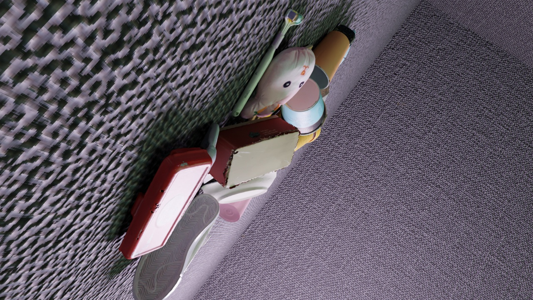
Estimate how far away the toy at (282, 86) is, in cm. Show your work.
Endpoints: (304, 47), (260, 117)
True size ~ 14.4 cm
Size in the image = sqrt((304 - 260)**2 + (117 - 47)**2) = 83 px
Focal length ~ 380 px
Depth = focal length * true size / size in the image = 380 * 14.4 / 83 = 65.9 cm
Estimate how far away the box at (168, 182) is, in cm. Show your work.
Endpoints: (213, 123), (130, 258)
True size ~ 23.4 cm
Size in the image = sqrt((213 - 130)**2 + (258 - 123)**2) = 158 px
Depth = focal length * true size / size in the image = 380 * 23.4 / 158 = 56.3 cm
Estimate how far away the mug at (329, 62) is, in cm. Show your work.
Endpoints: (342, 31), (313, 79)
True size ~ 12.5 cm
Size in the image = sqrt((342 - 313)**2 + (79 - 31)**2) = 56 px
Depth = focal length * true size / size in the image = 380 * 12.5 / 56 = 84.8 cm
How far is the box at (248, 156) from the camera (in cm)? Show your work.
Endpoints: (214, 160), (298, 139)
True size ~ 14.8 cm
Size in the image = sqrt((298 - 214)**2 + (160 - 139)**2) = 87 px
Depth = focal length * true size / size in the image = 380 * 14.8 / 87 = 64.6 cm
